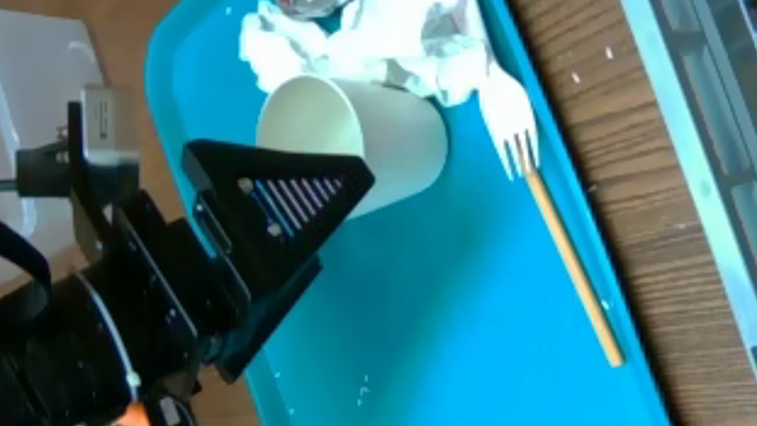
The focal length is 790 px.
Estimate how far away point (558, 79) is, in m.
0.392
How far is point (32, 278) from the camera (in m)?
0.313
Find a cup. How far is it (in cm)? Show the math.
Location: (327, 115)
Opposite edges: (287, 80), (426, 186)
Size in the image = sqrt((426 - 287)**2 + (186 - 80)**2) = 175 px
True size ~ 9.1 cm
Depth = focal length * true size / size in the image = 790 * 9.1 / 175 = 41.1 cm
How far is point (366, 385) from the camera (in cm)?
51.1
